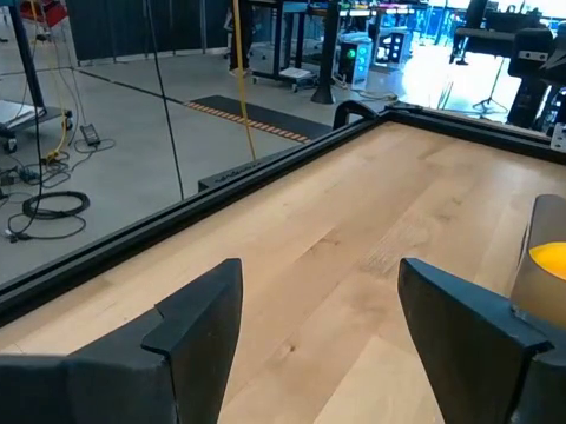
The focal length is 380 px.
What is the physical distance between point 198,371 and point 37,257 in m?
1.870

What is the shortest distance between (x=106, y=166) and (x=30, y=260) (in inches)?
38.17

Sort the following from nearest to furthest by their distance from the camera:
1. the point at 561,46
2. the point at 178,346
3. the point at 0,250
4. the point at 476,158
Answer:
the point at 178,346
the point at 561,46
the point at 476,158
the point at 0,250

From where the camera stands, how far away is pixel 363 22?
17.302 feet

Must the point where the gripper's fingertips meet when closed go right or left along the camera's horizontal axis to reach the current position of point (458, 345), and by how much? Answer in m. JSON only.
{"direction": "right", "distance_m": 0.024}

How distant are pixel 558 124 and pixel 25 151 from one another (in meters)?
2.884

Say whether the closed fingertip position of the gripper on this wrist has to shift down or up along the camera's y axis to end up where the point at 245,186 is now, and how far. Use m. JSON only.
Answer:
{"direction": "up", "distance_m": 0.050}

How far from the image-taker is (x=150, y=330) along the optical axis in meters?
0.065

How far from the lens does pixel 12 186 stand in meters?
2.128

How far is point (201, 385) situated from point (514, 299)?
0.840ft

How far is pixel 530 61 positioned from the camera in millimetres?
518

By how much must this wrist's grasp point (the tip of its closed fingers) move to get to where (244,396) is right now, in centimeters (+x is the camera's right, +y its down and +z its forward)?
(-3.5, 9.2, 12.1)

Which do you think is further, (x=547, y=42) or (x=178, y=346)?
(x=547, y=42)

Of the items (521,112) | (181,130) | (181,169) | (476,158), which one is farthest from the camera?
(521,112)

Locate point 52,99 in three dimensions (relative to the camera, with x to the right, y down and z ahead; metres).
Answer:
(-2.046, -0.999, 3.394)

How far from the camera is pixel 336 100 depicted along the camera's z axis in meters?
4.132

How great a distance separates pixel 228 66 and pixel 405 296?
5.628m

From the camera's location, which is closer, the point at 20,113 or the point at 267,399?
the point at 267,399

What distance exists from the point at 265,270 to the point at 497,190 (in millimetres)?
363

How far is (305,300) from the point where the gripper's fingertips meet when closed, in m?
0.204

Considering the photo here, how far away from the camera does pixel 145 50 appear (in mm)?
5209

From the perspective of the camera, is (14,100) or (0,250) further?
(14,100)

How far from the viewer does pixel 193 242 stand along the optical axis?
1.191 feet

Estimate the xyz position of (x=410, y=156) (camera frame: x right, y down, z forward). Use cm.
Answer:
(20.2, -8.8, 60.0)

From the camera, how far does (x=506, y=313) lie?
0.070 metres

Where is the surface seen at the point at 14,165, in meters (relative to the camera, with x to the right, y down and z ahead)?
(-1.651, -0.286, 2.350)

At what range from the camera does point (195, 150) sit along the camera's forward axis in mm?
2753
